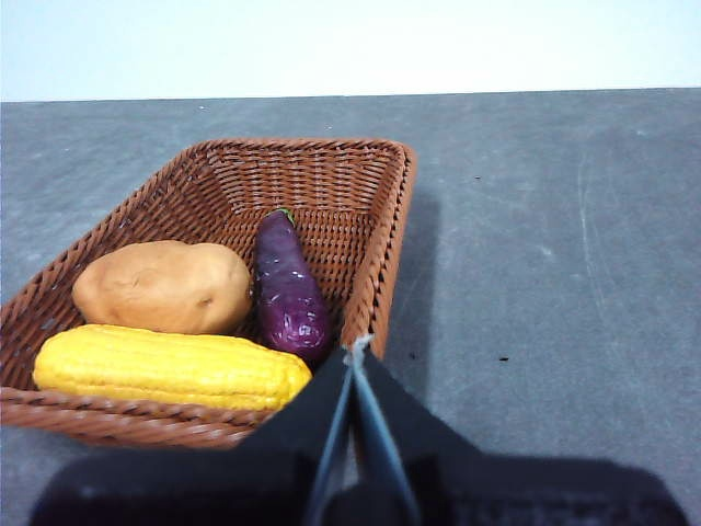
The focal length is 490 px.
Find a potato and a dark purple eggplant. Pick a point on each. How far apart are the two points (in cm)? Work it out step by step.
Potato: pixel (159, 285), depth ≈ 24.9 cm
Dark purple eggplant: pixel (292, 315), depth ≈ 25.1 cm
Difference across the image ≈ 6.9 cm
Depth difference = 25.1 - 24.9 = 0.2 cm
Distance = √(difference across the image² + depth difference²) = √(6.9² + 0.2²) = 6.9 cm
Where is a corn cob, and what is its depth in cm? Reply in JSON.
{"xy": [105, 361], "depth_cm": 22.6}
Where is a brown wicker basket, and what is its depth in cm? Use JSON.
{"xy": [344, 186], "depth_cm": 40.9}
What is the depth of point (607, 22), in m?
0.636
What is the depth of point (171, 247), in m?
0.270
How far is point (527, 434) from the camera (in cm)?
24.7
